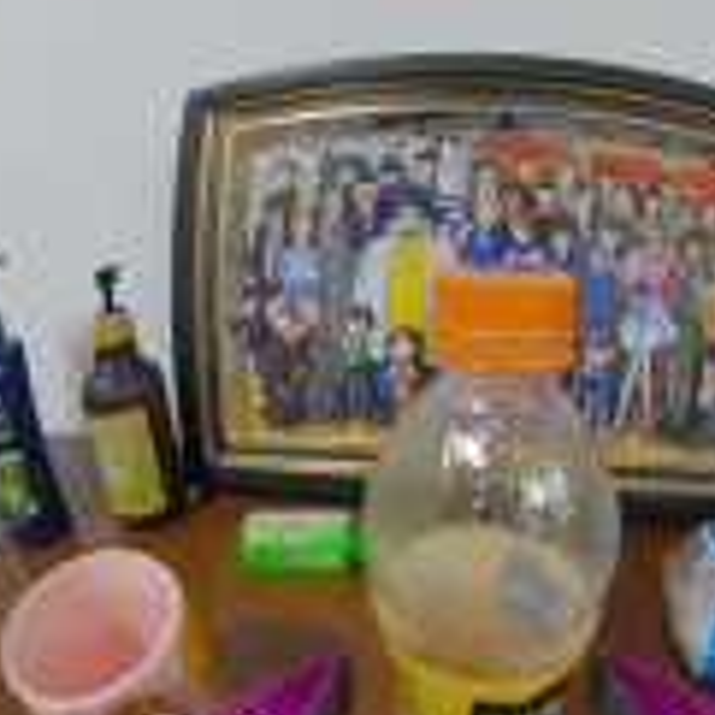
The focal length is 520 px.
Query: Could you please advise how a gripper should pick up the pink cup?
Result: Please grip it gently around its outer sides and keep it upright in case there is anything inside.
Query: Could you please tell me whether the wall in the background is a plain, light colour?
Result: Yes, it is.
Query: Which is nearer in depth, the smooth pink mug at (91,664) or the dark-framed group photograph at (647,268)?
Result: The smooth pink mug
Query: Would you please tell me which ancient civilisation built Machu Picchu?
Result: The Inca civilisation
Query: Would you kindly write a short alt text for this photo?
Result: A cluttered brown tabletop with bottles, a cup and a small packet in front of a framed cartoon picture.
